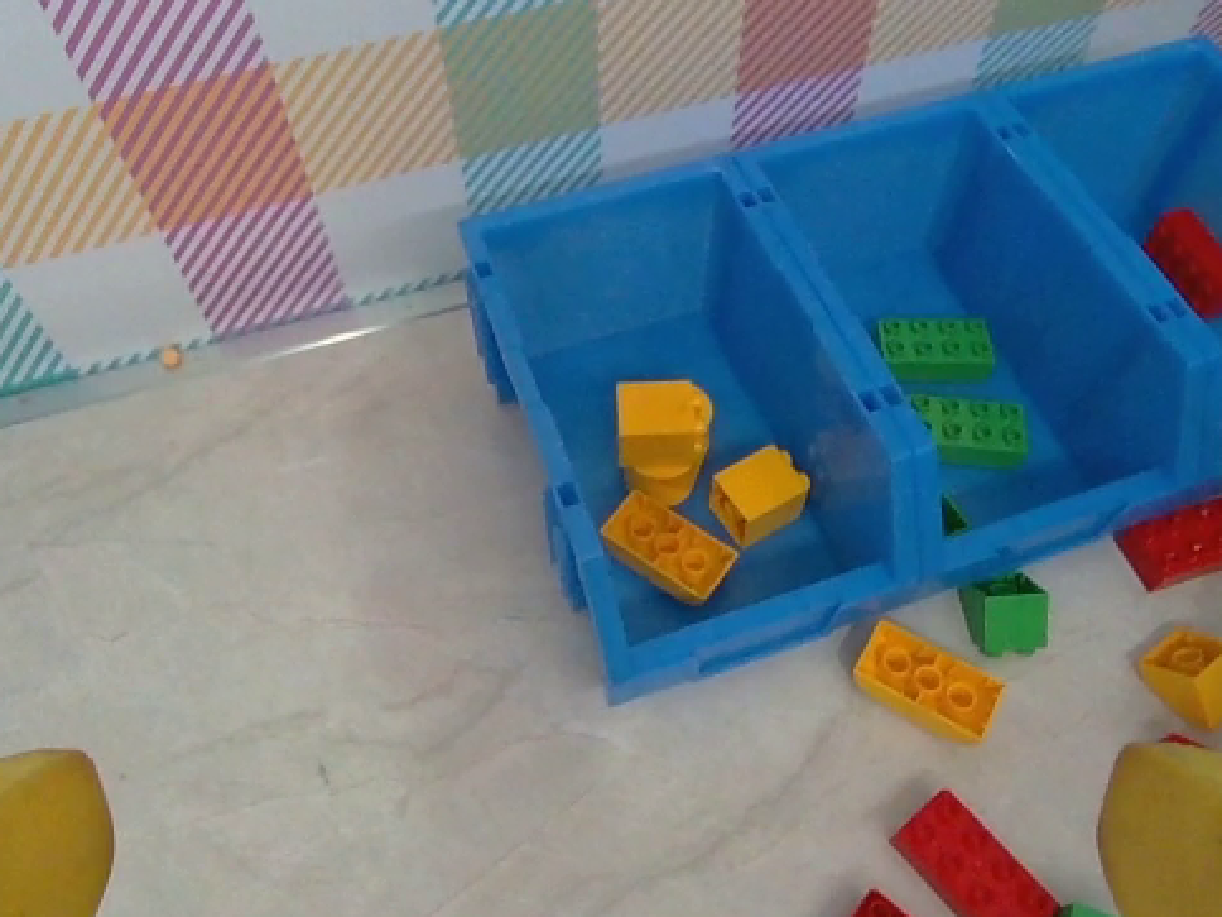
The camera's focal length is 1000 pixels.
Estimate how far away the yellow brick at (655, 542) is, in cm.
51.2
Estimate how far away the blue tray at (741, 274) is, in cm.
53.4
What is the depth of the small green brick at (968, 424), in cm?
55.6
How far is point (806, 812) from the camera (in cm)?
45.3
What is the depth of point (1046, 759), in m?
0.464
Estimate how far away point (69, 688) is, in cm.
49.2
